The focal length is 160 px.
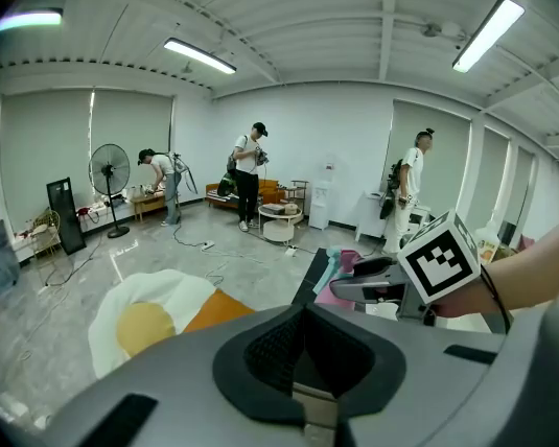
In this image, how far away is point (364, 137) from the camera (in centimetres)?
224.7

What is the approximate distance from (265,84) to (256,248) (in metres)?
3.11

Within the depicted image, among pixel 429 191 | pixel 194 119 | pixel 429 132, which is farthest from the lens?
pixel 194 119

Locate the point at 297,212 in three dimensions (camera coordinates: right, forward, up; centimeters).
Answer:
(24.1, 213.4, 15.2)

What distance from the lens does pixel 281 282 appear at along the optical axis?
4.778 ft

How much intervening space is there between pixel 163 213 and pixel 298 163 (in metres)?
2.90

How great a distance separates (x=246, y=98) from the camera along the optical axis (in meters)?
2.96

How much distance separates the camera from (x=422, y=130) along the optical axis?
1778 mm

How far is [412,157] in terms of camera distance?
136.3 cm

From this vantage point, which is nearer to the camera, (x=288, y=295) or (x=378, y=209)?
(x=288, y=295)

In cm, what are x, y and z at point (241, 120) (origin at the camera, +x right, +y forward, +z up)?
(-87.4, 315.5, 228.3)

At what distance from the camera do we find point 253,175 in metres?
2.23

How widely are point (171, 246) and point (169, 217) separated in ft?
2.83

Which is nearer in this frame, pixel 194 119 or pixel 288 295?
pixel 288 295

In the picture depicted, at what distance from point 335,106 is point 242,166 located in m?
1.95

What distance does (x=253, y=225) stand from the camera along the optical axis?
259.5cm

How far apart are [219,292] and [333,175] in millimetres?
2361

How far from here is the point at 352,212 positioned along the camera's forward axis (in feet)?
8.86

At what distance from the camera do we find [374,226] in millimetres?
2171

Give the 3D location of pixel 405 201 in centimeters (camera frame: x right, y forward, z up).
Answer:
(144.1, 146.5, 27.4)

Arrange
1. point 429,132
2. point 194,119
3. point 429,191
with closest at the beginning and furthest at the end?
point 429,132, point 429,191, point 194,119

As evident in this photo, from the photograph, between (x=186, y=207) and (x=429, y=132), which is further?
(x=186, y=207)

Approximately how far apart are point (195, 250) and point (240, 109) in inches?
123.30
